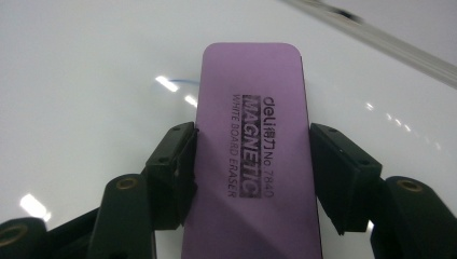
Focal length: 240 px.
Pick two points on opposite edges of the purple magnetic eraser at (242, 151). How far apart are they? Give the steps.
True span ≈ 4.1 cm
Opposite edges: (197, 151), (309, 151)
Span in pixels = 309 − 197 = 112 px
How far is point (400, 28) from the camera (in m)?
0.182
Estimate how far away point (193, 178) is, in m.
0.082
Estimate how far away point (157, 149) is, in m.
0.074
